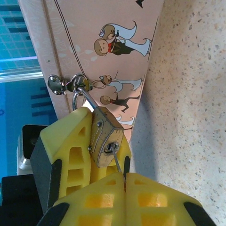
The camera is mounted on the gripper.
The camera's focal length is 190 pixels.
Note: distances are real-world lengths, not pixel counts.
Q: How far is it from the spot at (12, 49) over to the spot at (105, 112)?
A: 815 mm
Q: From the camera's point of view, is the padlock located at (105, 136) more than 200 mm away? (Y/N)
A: N
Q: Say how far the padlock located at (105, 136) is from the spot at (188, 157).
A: 118 mm
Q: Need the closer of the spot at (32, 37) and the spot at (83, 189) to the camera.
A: the spot at (83, 189)
